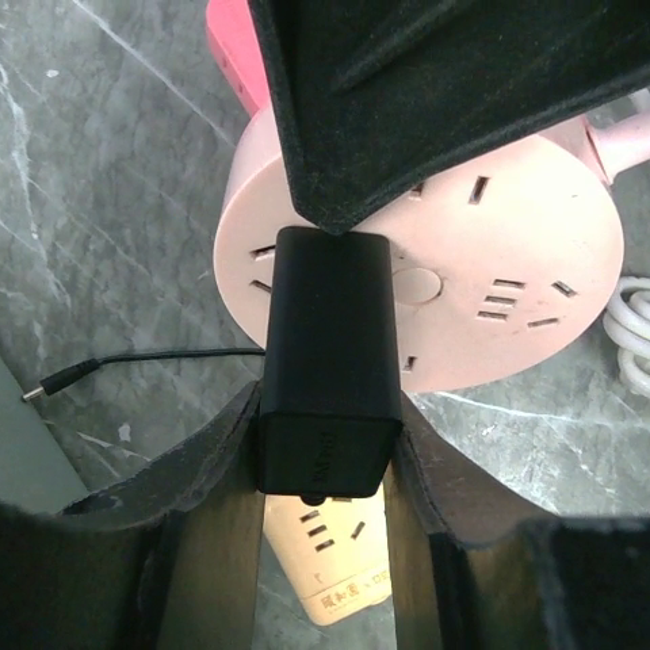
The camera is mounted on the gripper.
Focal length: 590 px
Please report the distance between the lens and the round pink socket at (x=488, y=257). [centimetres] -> 13.2
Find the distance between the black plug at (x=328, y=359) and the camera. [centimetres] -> 10.8
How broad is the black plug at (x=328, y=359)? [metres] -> 0.025
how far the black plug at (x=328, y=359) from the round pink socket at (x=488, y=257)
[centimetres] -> 4.8
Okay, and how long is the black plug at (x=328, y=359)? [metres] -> 0.057
